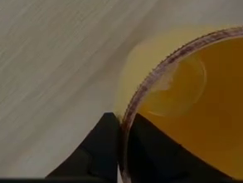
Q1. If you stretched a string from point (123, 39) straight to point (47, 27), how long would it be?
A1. 0.054 m

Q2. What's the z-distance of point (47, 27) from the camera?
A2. 0.184 m

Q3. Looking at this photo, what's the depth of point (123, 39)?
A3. 0.189 m

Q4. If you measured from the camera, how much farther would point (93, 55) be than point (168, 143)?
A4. 0.111 m

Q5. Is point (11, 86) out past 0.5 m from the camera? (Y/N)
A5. N

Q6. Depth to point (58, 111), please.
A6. 0.199 m

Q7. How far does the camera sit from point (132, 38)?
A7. 0.189 m

